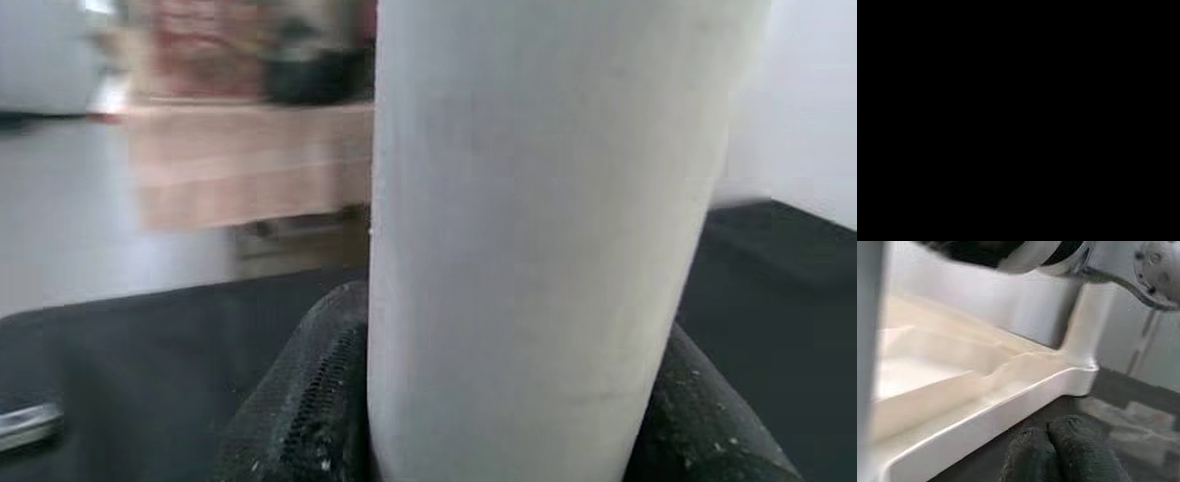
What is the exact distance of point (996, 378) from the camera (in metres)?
0.398

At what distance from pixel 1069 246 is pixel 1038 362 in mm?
294

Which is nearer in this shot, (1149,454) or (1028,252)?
(1028,252)

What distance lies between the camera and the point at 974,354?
18.20 inches

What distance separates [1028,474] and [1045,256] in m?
0.134

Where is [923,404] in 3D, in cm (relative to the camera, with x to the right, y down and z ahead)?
(-7.2, 3.3, 29.4)

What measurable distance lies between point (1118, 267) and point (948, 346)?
0.283 meters

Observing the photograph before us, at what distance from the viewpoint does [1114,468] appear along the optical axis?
6.8 cm

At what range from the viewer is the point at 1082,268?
0.696ft

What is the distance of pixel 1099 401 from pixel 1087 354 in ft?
0.204

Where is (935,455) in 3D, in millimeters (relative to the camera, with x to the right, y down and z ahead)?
(-55, 64, 254)

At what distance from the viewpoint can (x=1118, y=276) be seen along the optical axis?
216mm

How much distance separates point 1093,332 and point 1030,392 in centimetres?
15.8

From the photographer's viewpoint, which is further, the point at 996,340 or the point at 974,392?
the point at 996,340

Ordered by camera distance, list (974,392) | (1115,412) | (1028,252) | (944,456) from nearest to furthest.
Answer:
(1028,252)
(944,456)
(974,392)
(1115,412)

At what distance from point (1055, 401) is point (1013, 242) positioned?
0.976ft

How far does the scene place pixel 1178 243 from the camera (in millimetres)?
196

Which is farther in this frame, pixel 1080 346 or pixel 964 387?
pixel 1080 346

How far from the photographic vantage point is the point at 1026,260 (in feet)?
0.599

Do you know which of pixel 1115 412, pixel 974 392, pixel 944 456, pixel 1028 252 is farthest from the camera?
pixel 1115 412

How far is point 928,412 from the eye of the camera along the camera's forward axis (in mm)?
303

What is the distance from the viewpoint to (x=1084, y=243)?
0.200 metres

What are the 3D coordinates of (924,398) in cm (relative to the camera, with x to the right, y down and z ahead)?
(-7.1, 2.9, 29.1)
